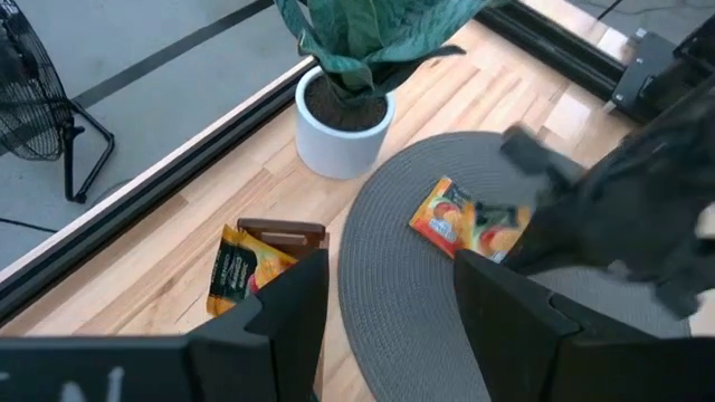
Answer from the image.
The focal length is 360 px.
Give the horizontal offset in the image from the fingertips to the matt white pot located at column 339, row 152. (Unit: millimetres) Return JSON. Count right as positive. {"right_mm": -31}
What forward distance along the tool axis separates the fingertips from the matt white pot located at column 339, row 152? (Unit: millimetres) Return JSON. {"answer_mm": 246}
